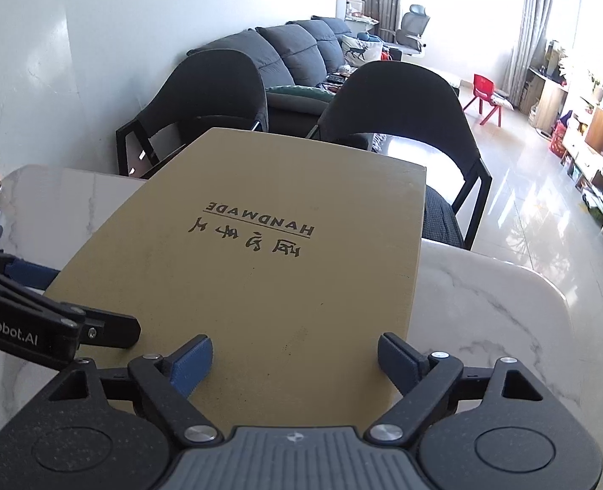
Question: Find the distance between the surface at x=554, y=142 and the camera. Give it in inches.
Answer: around 99.9 in

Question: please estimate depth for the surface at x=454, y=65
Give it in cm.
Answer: around 350.0 cm

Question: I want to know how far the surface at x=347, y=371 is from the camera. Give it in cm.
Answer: around 15.1 cm

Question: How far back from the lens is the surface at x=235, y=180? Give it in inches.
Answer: around 10.6 in

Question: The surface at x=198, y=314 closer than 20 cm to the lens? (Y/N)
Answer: Y

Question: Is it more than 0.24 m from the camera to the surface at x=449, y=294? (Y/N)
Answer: Y

